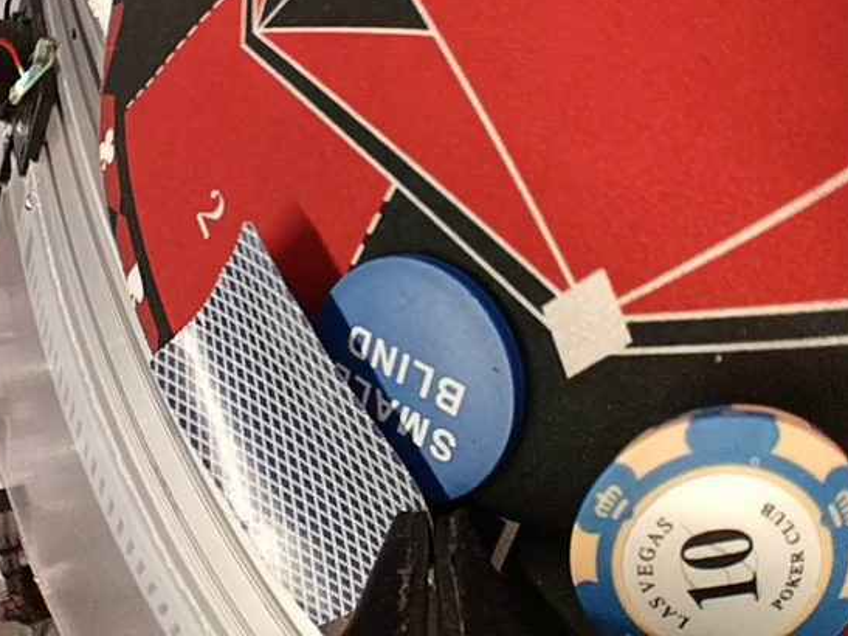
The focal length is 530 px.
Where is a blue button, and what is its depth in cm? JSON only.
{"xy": [419, 342], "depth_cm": 9.4}
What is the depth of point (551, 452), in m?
0.08
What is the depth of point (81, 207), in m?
0.21
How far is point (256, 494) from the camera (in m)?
0.10
